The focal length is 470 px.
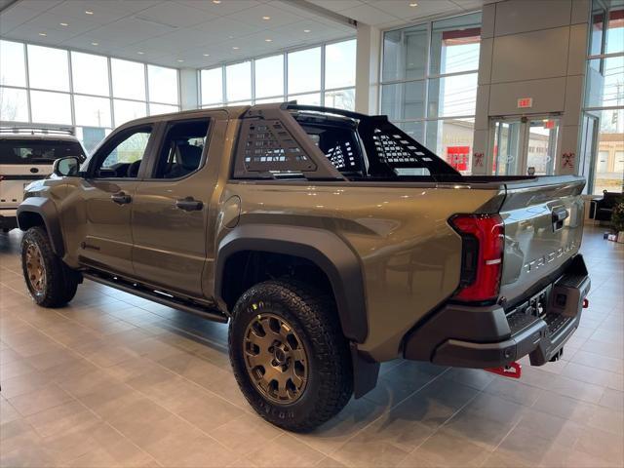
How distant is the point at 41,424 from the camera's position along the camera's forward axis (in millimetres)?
2449

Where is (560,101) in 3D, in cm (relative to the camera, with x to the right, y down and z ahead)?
(603, -321, 1148)

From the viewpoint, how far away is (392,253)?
74.5 inches

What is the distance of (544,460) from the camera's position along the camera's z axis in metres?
2.18

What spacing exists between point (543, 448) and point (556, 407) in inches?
19.6

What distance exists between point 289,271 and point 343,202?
768mm

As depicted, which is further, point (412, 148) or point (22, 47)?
point (22, 47)

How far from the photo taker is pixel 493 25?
12172mm

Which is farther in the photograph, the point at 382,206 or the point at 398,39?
the point at 398,39

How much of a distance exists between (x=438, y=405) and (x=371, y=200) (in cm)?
140

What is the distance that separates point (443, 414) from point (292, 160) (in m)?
1.60

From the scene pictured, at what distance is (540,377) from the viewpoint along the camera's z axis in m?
3.05

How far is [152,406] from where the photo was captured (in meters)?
2.64

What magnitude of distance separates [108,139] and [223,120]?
132cm

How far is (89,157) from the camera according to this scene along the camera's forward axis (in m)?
3.72

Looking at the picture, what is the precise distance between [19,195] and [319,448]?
6.51 m

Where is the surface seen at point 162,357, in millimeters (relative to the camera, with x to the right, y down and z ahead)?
(-1046, 862, 3301)

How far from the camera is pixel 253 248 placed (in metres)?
2.37

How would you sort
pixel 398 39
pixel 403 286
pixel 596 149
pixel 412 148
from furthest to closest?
pixel 398 39 > pixel 596 149 > pixel 412 148 > pixel 403 286

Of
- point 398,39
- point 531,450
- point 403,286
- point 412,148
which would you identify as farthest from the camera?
point 398,39

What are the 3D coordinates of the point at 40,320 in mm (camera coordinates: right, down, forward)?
(-2330, 740, 4051)

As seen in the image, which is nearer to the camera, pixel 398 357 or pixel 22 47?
pixel 398 357

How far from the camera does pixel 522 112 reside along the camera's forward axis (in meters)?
12.1
